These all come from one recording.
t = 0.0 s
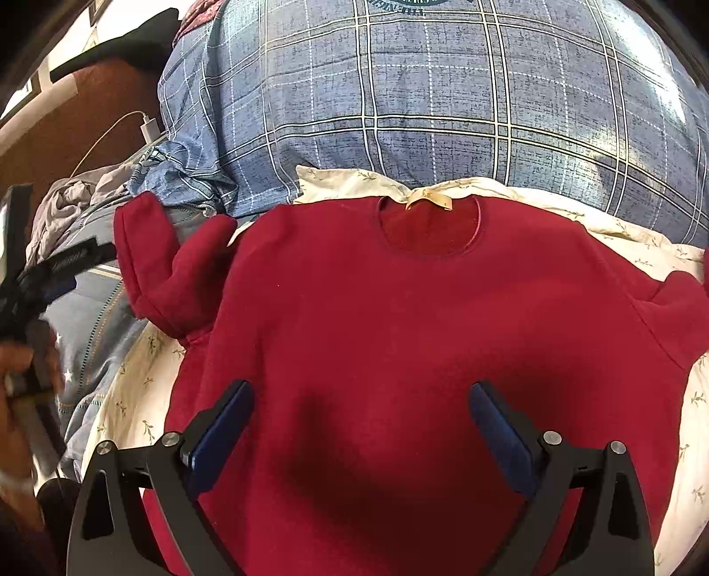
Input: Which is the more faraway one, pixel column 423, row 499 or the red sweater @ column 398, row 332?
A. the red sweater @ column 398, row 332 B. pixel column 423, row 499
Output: A.
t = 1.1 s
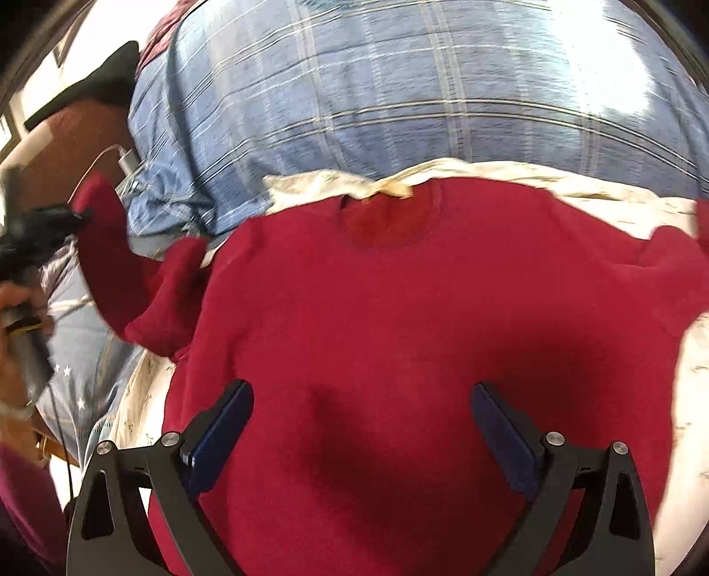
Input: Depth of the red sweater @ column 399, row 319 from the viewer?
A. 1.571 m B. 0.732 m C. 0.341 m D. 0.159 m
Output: D.
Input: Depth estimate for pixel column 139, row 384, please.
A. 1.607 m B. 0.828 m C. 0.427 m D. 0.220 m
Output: D.
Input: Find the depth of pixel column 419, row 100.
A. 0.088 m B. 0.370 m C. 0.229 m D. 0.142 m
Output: C.
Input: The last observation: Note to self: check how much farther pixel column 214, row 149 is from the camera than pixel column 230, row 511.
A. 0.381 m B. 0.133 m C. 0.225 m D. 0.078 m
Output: C.
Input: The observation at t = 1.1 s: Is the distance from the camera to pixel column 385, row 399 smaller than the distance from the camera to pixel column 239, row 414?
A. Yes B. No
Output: B.
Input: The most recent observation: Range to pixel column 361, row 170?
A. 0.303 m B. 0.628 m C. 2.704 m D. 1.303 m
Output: A.
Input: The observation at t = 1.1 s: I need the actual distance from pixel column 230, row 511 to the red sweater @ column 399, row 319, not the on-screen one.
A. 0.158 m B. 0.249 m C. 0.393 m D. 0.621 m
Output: A.
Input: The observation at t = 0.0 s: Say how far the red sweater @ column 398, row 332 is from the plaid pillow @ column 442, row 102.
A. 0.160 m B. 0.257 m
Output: B.
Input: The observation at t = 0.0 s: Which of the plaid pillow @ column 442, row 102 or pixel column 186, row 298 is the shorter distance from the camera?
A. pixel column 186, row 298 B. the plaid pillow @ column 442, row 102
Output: A.
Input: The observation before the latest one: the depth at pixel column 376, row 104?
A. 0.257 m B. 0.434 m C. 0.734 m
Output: A.
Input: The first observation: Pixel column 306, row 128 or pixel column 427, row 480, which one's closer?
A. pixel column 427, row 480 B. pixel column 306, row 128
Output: A.
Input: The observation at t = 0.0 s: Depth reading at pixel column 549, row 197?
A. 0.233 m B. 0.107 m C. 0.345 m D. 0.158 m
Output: A.
